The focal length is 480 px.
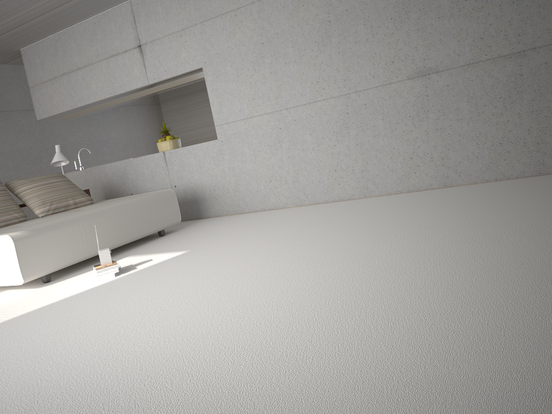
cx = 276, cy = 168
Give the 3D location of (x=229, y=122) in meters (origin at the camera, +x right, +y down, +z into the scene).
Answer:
(-0.59, -0.60, 6.09)

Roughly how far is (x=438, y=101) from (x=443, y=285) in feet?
9.89

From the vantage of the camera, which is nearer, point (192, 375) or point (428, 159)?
point (192, 375)

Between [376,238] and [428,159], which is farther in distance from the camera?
[428,159]

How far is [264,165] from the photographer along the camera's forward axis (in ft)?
19.5

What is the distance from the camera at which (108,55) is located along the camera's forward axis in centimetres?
689

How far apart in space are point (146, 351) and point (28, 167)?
7.43 metres

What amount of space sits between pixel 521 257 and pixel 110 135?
30.5 ft

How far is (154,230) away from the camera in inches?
216

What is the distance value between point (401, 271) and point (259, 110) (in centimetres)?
362

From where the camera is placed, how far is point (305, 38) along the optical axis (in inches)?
214

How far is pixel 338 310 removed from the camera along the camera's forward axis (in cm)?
224

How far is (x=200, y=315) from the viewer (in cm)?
257

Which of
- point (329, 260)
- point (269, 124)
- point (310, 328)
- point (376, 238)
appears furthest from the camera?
point (269, 124)

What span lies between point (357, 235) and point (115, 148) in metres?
7.92

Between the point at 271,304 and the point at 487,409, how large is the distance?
4.40ft

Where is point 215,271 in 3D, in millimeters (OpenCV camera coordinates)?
(-434, 745, 3443)

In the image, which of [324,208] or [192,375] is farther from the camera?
[324,208]

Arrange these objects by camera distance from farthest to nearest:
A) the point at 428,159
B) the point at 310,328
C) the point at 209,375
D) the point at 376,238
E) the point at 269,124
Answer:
1. the point at 269,124
2. the point at 428,159
3. the point at 376,238
4. the point at 310,328
5. the point at 209,375

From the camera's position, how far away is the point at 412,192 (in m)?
5.12

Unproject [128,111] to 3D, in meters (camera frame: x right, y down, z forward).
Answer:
(-3.36, -1.30, 10.85)

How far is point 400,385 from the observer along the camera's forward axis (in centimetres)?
150

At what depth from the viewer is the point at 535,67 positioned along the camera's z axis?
4.43m
